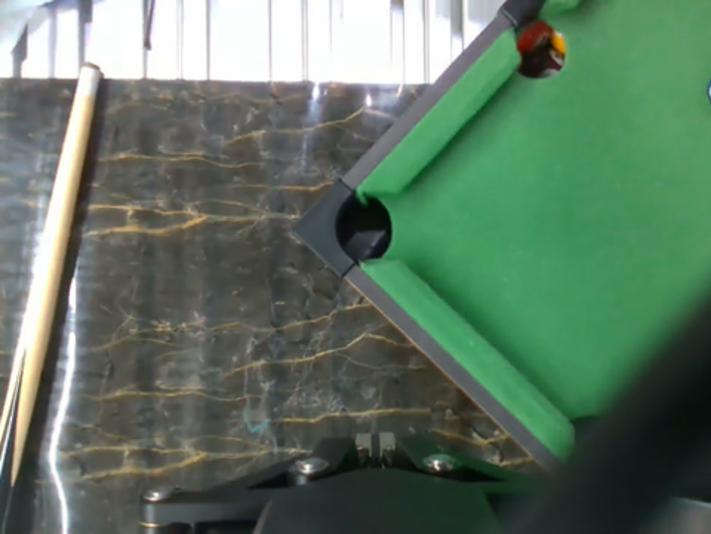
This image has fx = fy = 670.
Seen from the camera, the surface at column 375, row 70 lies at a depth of 43.7cm.
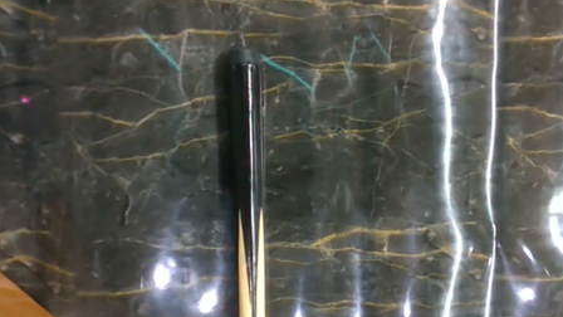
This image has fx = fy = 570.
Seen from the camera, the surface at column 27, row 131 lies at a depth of 34.0cm.
